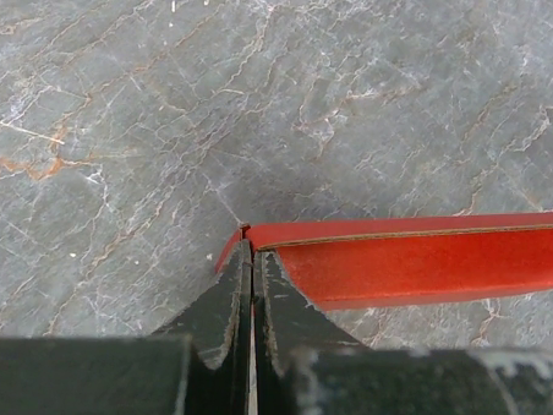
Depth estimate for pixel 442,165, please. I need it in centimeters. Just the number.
27.1
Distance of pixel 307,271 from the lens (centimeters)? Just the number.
15.5
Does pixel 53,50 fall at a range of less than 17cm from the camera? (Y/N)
N
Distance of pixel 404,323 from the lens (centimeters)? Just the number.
23.8
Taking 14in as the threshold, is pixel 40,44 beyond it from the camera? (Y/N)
N
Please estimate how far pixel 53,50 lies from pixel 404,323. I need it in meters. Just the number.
0.229
